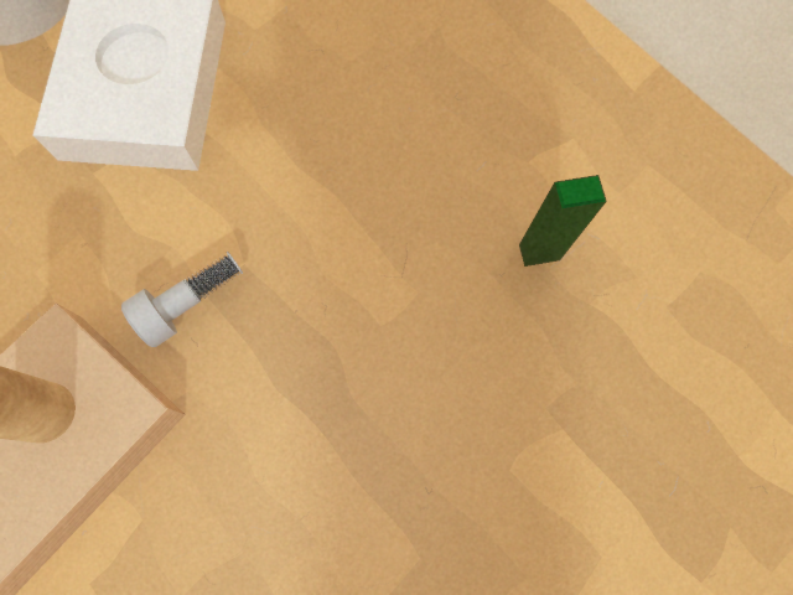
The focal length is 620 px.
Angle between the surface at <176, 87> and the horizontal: 0 deg
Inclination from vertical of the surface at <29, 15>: 0 deg
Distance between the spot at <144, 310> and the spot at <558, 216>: 13.8 centimeters
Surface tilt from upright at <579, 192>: 90 deg
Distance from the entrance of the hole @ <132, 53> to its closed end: 0.5 centimeters
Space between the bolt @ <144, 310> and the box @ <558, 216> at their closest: 10.3 centimeters
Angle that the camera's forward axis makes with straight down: 17 deg
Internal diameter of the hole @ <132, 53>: 2.8 centimeters
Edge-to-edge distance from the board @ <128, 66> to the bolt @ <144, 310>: 4.2 centimeters
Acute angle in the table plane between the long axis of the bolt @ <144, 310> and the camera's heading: 49 deg
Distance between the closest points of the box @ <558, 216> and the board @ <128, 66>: 12.9 centimeters
